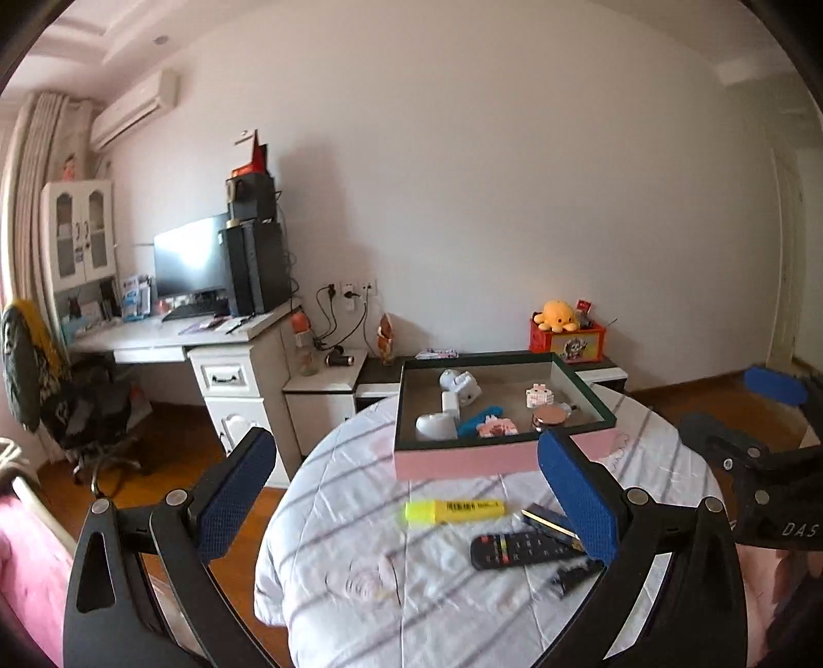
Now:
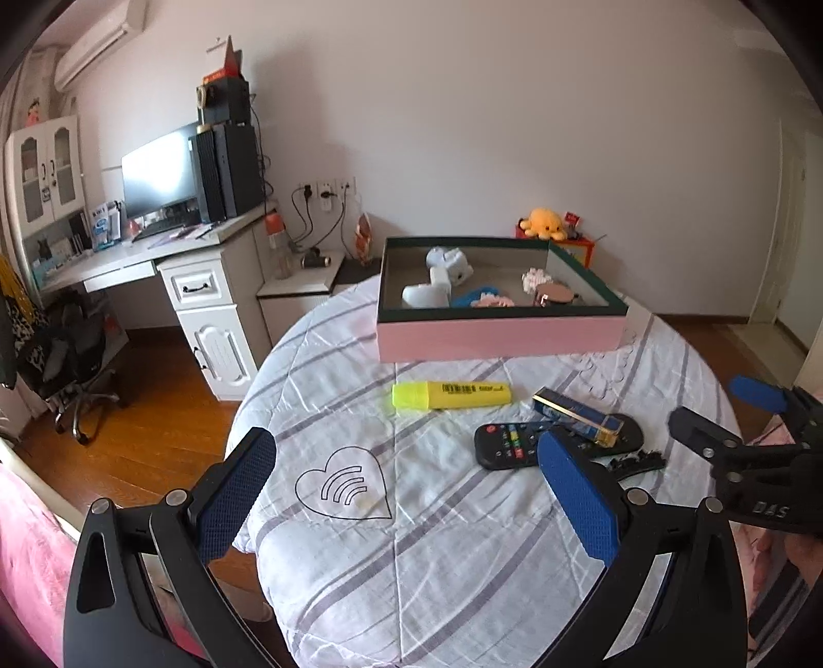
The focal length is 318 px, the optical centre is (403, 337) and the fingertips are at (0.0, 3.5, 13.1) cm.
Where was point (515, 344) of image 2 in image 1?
[513, 463]
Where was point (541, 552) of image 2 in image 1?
[517, 632]
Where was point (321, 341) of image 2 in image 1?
[347, 460]
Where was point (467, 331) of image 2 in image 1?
[471, 456]
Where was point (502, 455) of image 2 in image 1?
[491, 560]
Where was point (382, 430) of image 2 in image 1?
[397, 540]
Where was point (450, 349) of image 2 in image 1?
[457, 470]
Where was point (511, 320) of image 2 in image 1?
[510, 445]
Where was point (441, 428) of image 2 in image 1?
[444, 538]
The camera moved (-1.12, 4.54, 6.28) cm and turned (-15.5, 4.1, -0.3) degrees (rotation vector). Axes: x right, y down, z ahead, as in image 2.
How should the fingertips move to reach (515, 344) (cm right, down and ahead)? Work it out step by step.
Match in image 1: (513, 463)
Lens distortion: too large to triangulate
Depth ≈ 30.8 cm
Right of the camera ≈ 11.3 cm
Down from the camera ≈ 0.7 cm
From the fingertips = (right, down, depth) − fingertips = (11.3, 0.7, 30.8) − (0.0, 3.5, 13.1) = (11.3, -2.8, 17.7) cm
Is that point where the fingertips would close? no
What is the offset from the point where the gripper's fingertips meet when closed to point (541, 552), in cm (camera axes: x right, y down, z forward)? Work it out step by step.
Match in image 1: (517, 632)
Lens distortion: too large to triangulate
Depth ≈ 14.9 cm
Right of the camera ≈ 8.5 cm
Down from the camera ≈ 13.2 cm
From the fingertips = (right, down, depth) − fingertips = (8.5, 13.2, 14.9) − (0.0, 3.5, 13.1) = (8.5, 9.7, 1.8) cm
Is that point where the fingertips would close? no
